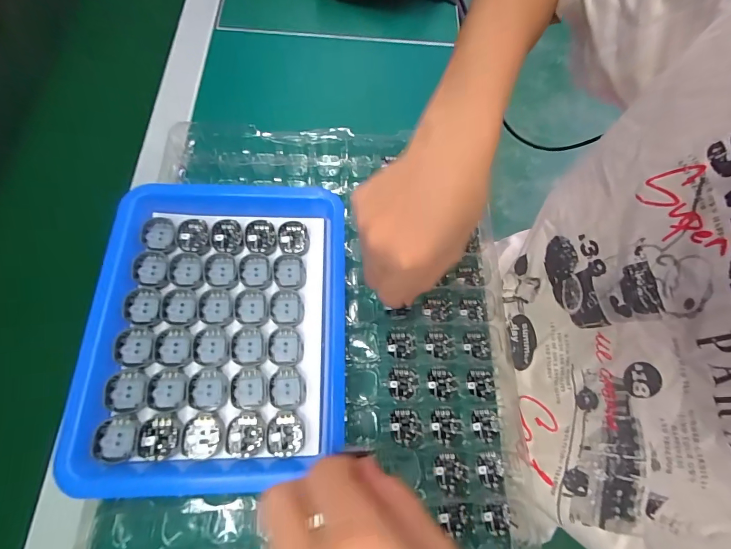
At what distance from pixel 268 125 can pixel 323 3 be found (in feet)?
0.54

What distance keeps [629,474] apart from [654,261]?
0.488 ft

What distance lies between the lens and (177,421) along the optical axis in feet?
0.78

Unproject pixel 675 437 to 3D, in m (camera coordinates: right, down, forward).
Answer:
(0.200, 0.105, 0.230)

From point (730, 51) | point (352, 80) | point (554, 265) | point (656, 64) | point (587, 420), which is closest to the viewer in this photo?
point (730, 51)

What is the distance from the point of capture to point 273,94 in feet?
1.47

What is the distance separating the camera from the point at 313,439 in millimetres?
245

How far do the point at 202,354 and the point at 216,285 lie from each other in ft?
0.17

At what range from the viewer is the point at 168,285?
10.57 inches

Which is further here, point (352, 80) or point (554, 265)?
point (352, 80)

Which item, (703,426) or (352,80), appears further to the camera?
(352,80)

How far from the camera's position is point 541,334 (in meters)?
0.34

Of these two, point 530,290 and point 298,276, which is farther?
point 530,290

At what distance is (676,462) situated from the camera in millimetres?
224

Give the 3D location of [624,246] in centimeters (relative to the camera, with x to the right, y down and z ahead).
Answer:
(19.8, -2.2, 27.2)

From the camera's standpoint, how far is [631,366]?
26.8 cm

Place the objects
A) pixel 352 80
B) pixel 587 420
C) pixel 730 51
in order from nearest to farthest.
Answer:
pixel 730 51
pixel 587 420
pixel 352 80

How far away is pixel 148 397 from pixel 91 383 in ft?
0.12

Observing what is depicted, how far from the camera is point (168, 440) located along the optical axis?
0.23 metres

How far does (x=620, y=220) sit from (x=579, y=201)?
3.7cm

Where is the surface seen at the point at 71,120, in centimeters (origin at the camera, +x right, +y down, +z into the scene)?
(-69.8, -36.6, 84.3)

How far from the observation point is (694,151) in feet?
0.73

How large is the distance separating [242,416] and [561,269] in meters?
0.29
